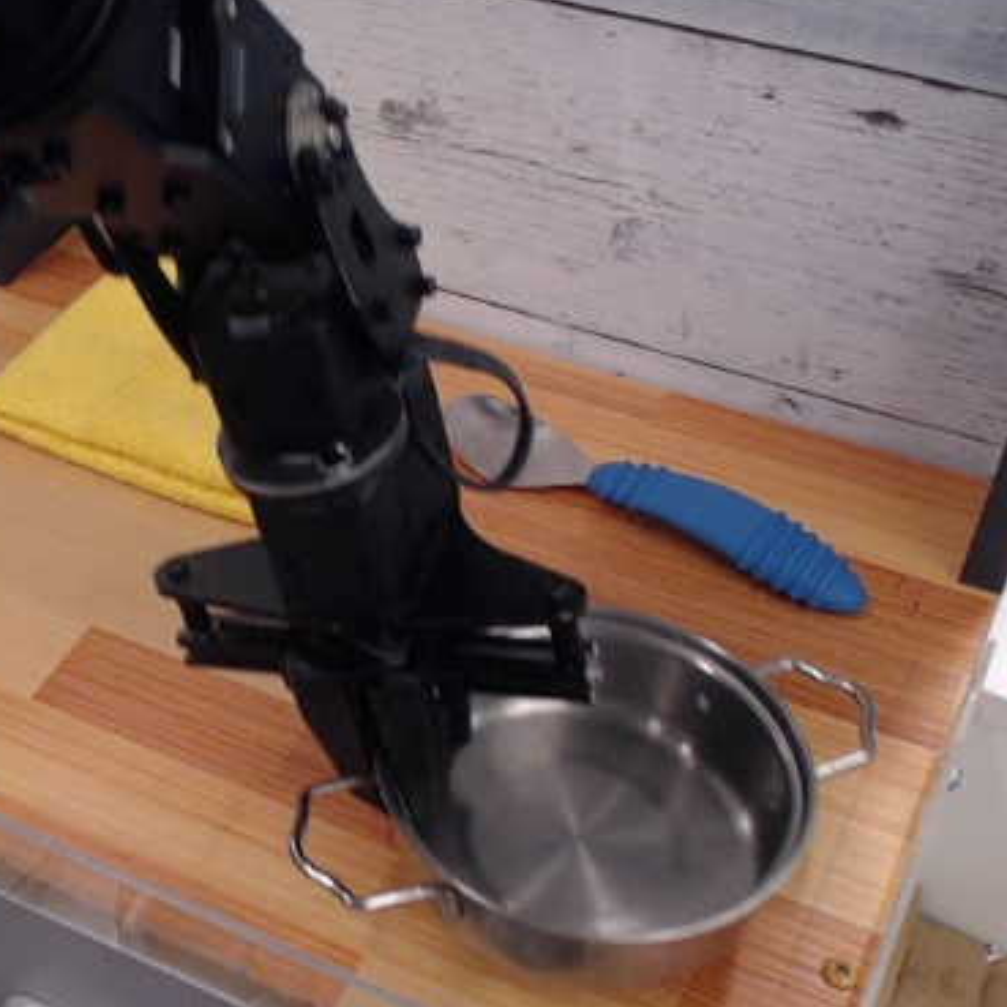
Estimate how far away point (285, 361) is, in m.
0.319
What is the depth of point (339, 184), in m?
0.297
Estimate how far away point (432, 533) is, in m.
0.374
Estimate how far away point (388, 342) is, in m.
0.324
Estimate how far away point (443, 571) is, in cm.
36.8
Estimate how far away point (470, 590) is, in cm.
36.2
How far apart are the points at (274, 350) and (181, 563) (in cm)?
8.8
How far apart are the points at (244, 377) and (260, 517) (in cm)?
3.8
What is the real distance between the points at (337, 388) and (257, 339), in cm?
1.8
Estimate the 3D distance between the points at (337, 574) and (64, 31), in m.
0.164
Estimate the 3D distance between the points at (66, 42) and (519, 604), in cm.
17.6
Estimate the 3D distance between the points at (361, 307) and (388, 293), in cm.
1.6
